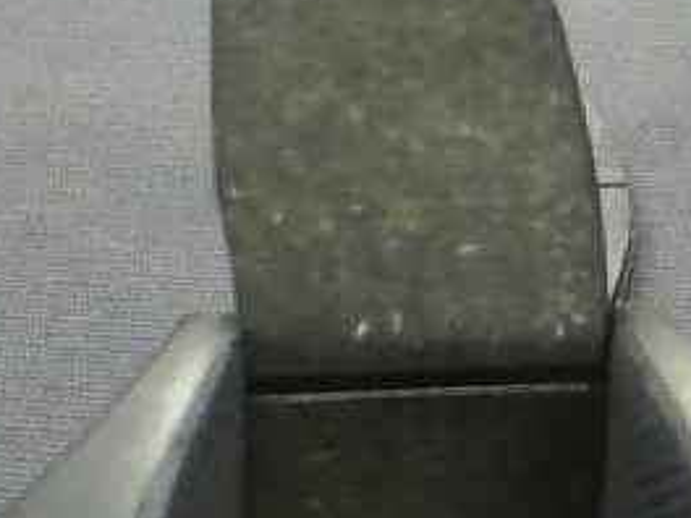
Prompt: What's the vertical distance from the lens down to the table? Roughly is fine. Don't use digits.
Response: thirteen inches

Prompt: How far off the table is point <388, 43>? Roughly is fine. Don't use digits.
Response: ten inches

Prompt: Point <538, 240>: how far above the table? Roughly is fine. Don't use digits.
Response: nine inches

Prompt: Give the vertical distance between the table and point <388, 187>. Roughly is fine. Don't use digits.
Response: nine inches

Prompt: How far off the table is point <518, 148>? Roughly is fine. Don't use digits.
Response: nine inches

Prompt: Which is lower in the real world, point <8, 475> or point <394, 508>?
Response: point <8, 475>

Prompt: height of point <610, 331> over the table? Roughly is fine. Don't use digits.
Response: nine inches

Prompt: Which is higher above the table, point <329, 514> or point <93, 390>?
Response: point <329, 514>

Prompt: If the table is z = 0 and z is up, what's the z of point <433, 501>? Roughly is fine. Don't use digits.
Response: nine inches

